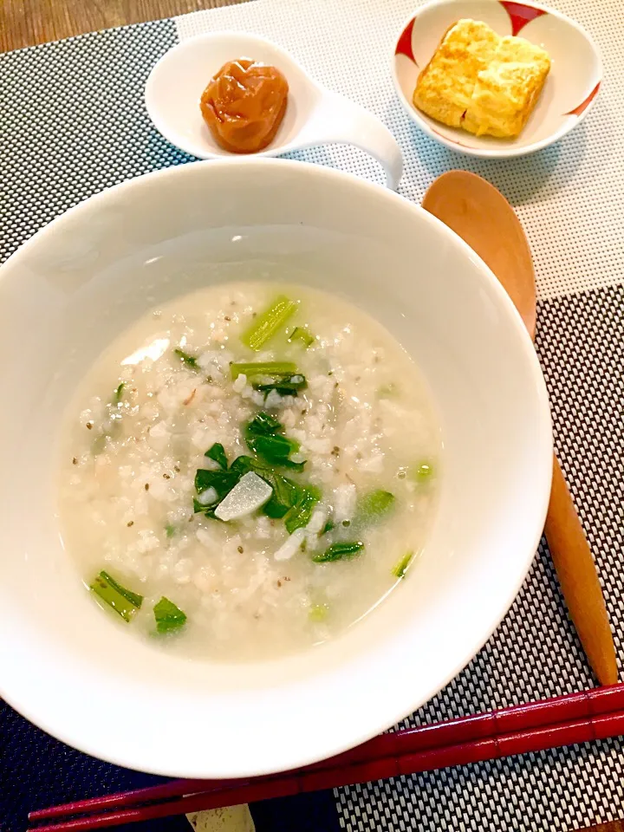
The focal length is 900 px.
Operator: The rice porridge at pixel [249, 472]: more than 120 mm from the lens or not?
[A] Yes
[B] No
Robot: [A]
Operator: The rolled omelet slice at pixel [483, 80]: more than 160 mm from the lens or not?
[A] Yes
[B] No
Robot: [A]
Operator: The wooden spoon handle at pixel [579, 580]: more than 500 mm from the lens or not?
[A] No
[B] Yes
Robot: [A]
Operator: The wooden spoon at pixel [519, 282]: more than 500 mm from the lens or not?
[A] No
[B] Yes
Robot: [A]
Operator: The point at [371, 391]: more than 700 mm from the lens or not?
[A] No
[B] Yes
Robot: [A]
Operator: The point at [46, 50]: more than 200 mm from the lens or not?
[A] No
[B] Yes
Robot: [B]
